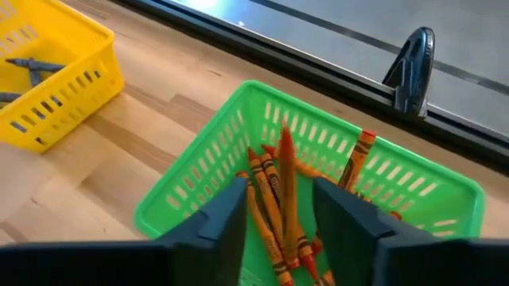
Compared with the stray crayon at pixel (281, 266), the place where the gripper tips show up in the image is higher.
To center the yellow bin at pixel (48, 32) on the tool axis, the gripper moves 23.1 centimeters to the left and 7.0 centimeters up.
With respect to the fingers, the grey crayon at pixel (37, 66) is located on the left.
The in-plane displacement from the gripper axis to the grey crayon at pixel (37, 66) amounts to 21.9 centimeters to the left and 3.9 centimeters up.
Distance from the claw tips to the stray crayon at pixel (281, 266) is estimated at 8.2 centimeters.
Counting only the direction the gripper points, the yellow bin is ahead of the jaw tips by 19.3 centimeters.
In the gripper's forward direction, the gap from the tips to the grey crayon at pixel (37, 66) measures 15.3 centimeters.
